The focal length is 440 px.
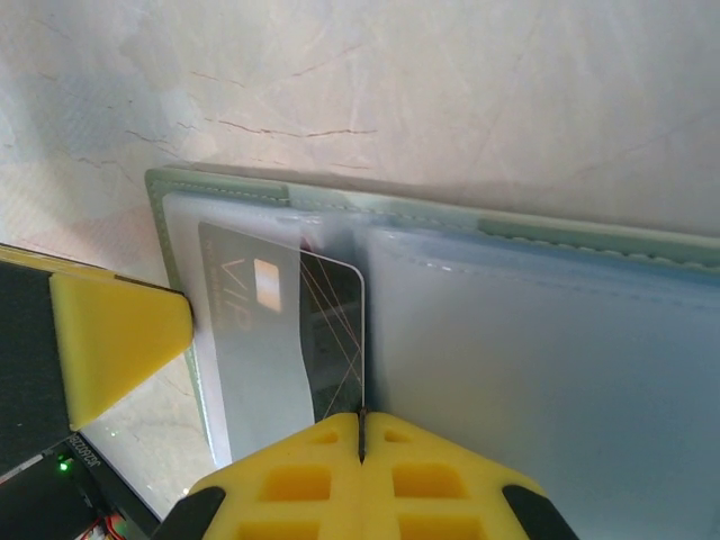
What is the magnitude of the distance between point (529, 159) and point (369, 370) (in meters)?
0.050

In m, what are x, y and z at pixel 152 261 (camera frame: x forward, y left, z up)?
(0.152, 0.070, 0.003)

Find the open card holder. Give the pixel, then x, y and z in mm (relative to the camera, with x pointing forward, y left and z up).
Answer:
[541, 339], at (68, -29, -10)

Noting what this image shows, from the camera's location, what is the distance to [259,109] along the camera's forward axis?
9.5 cm

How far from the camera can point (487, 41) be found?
0.063m

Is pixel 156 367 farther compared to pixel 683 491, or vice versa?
pixel 156 367

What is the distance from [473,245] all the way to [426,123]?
0.022 m

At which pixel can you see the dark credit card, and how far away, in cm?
[332,326], 9.2 cm

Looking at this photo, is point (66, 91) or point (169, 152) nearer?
point (169, 152)

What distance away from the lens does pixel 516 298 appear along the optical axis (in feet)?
0.224

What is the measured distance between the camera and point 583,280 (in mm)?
62

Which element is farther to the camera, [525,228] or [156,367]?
[156,367]

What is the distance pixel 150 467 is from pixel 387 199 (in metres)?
0.239

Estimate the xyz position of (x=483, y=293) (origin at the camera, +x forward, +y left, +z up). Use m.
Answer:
(0.071, -0.021, -0.003)

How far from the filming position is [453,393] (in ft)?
0.264

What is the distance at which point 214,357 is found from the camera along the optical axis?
133 mm

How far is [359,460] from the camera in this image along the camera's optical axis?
6.9 cm

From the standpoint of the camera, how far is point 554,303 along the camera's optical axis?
65 millimetres
